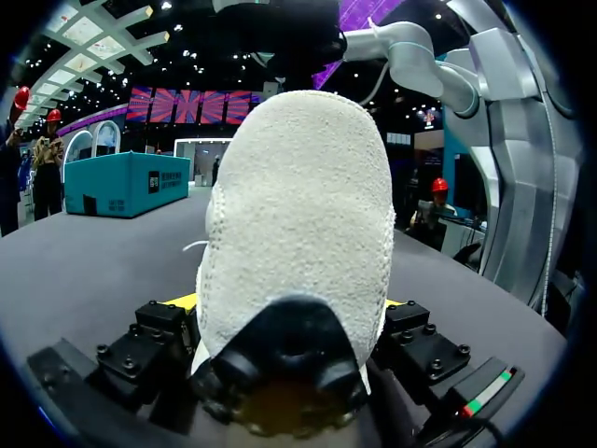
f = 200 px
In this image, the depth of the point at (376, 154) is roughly 0.063 metres.
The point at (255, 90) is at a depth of 4.797 metres.
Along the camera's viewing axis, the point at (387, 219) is 0.060 metres out.
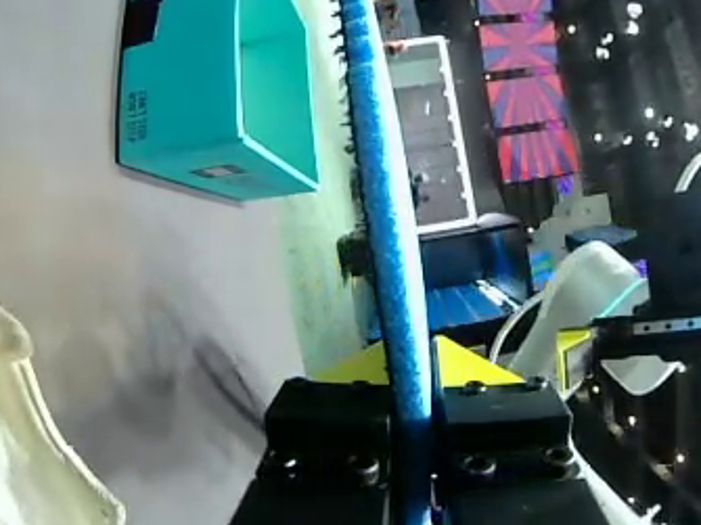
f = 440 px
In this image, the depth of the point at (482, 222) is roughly 6.289 metres.
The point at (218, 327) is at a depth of 0.588 metres.
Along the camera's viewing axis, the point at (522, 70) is 5.732 metres out.
